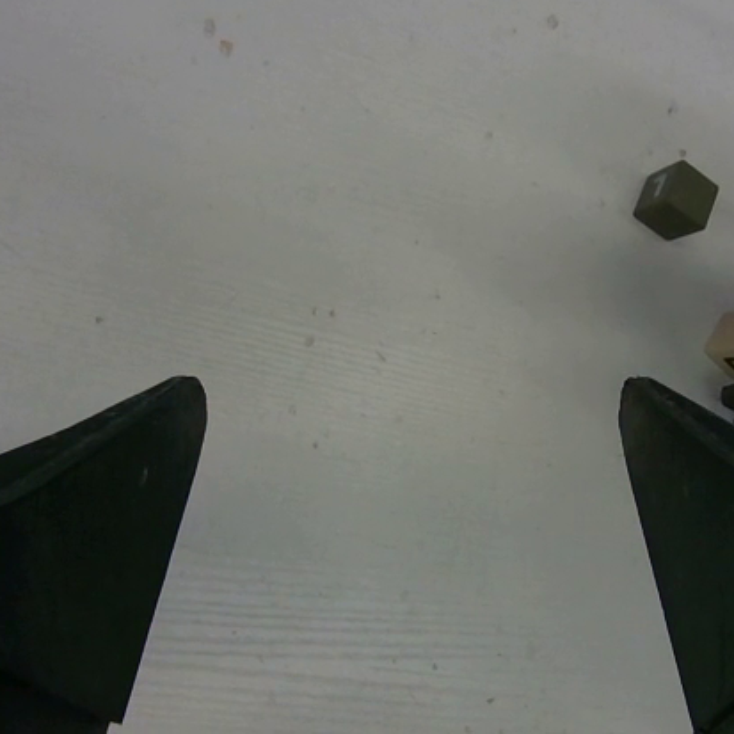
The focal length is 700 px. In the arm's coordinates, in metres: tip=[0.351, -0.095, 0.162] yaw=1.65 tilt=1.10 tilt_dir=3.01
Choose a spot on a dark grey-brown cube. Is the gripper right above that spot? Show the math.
Dark grey-brown cube: at (678, 196)
Spot straight below the gripper: (274, 448)
Offset right in the picture: about 0.200 m
Offset up in the picture: about 0.134 m
Picture right, in the arm's axes = (cos(yaw), sin(yaw)) = (cos(1.65), sin(1.65)) = (-0.079, 0.997)
Picture up, in the arm's axes = (-sin(yaw), cos(yaw)) = (-0.997, -0.079)
Move = offset right * picture right + offset up * picture up = 0.200 * (-0.079, 0.997) + 0.134 * (-0.997, -0.079) = (-0.149, 0.189) m
New position = tip + move = (0.351, -0.095) + (-0.149, 0.189) = (0.202, 0.094) m
Length of the move = sqrt((-0.149)^2 + 0.189^2) = 0.241 m
Lined up (within 0.02 m)? 0.241 >= 0.02, so no
